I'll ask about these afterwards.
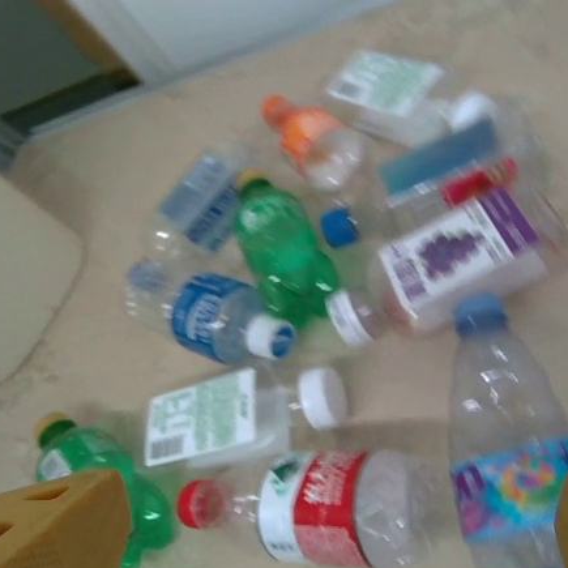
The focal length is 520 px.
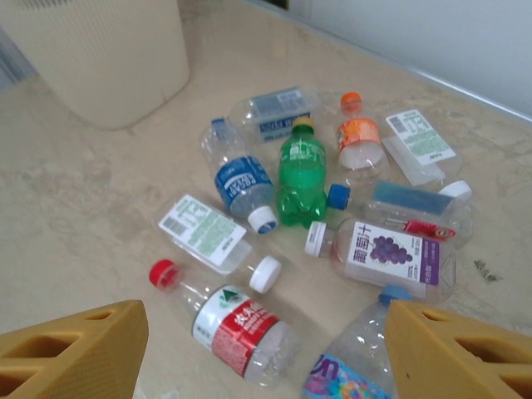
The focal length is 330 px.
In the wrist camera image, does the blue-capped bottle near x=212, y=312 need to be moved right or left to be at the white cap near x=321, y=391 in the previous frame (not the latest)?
right
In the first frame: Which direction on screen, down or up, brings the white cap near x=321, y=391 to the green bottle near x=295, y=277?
up
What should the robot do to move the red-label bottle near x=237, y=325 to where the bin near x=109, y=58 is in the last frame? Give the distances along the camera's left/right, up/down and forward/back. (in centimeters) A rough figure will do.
18 centimetres to the left, 30 centimetres up, 14 centimetres forward
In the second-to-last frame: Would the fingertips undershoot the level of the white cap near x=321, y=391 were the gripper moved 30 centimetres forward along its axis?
no
